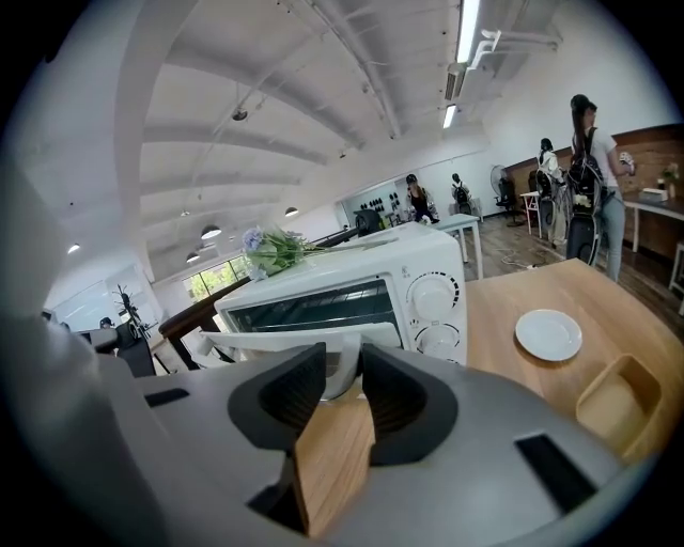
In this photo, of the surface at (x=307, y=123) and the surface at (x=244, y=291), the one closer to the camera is the surface at (x=244, y=291).
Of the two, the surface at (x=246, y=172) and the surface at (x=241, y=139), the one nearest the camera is the surface at (x=241, y=139).
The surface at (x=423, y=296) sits 0.15 m from the camera.
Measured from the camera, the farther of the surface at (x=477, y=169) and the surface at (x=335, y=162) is the surface at (x=335, y=162).
